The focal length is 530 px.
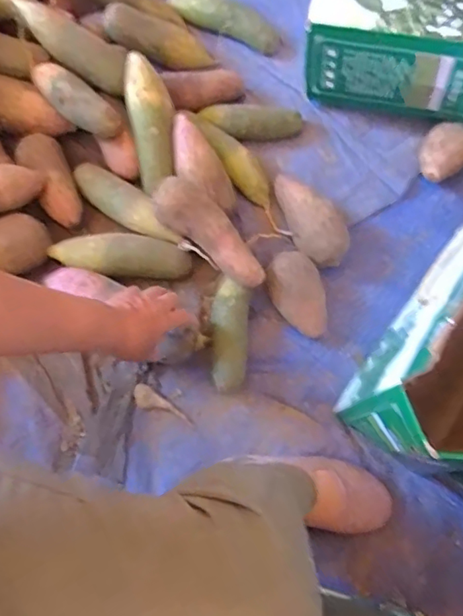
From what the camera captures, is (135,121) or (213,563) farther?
(135,121)

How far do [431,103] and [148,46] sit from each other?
1.423ft

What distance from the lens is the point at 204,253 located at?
707mm

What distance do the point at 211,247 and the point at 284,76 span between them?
0.381 m

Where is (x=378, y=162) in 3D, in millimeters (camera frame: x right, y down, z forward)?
(228, -227, 834)

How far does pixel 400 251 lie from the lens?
31.43 inches

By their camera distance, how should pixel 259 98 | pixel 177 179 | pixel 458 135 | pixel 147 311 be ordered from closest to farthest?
pixel 147 311, pixel 177 179, pixel 458 135, pixel 259 98

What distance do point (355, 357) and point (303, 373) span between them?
3.28 inches

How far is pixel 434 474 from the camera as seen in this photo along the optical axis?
0.688 meters

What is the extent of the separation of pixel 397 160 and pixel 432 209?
0.096m

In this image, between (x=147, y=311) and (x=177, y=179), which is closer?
(x=147, y=311)

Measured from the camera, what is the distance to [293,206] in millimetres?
760

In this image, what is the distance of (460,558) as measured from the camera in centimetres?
66.6

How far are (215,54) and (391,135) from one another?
30.8 cm

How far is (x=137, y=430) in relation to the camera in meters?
0.706

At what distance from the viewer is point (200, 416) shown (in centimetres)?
71.2

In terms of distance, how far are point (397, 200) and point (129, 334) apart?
0.492m

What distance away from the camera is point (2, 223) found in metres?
0.712

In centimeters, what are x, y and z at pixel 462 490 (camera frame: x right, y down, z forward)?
(30.1, 23.8, 67.7)

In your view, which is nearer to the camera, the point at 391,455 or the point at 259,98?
the point at 391,455

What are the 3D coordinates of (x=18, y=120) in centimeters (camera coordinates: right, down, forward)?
(-31.1, -27.3, 78.4)

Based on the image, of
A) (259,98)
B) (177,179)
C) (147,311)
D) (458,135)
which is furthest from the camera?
(259,98)

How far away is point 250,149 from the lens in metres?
0.817
